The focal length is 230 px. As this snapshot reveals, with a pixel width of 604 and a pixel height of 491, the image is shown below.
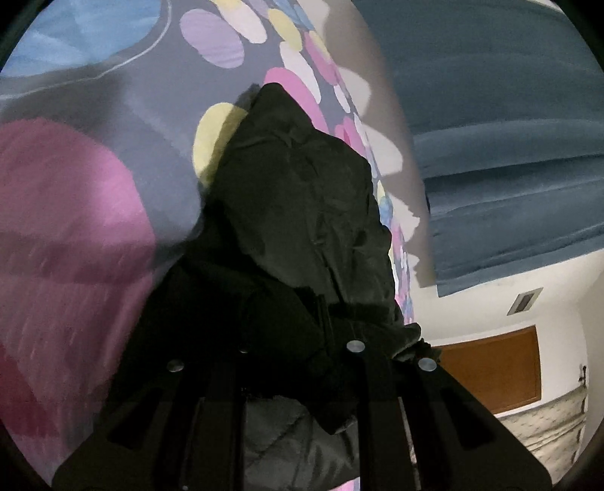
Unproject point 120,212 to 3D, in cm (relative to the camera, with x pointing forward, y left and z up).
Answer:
(7.1, 7.2, 1.3)

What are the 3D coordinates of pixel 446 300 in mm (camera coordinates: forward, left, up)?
(1410, -1027, -389)

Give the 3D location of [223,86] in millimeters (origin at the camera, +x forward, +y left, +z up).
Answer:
(136, 59, 118)

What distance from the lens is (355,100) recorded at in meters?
0.626

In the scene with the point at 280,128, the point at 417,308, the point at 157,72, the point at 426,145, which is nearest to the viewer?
the point at 157,72

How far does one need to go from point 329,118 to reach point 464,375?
2.441 m

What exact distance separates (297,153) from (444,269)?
45.66 inches

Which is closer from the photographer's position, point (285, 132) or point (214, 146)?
point (214, 146)

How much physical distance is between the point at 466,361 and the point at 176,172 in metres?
2.575

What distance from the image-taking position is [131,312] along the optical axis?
0.068m

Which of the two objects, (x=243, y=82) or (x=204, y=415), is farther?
(x=243, y=82)

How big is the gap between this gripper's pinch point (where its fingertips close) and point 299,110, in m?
0.157

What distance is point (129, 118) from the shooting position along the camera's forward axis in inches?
2.94

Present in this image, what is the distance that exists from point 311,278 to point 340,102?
1.439 ft

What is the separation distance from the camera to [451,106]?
0.472 m

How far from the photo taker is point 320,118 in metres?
0.310

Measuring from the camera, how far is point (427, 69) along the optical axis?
413 mm

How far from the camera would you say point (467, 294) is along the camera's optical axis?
4.321ft

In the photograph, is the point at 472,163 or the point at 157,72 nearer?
the point at 157,72

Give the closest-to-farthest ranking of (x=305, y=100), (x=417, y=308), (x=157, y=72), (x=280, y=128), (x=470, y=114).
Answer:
(x=157, y=72) < (x=280, y=128) < (x=305, y=100) < (x=470, y=114) < (x=417, y=308)

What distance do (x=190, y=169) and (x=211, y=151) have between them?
0.023 metres

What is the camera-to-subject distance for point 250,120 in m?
0.133

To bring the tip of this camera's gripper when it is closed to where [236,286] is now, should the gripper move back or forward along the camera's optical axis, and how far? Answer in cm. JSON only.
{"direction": "back", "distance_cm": 3.3}

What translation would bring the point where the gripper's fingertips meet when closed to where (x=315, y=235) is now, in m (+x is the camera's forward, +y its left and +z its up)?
(0.022, -0.009, 0.041)

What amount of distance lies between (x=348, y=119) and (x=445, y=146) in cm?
38.8

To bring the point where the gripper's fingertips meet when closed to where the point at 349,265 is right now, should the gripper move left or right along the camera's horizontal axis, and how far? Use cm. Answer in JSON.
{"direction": "right", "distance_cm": 4.1}

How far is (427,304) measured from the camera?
1.495m
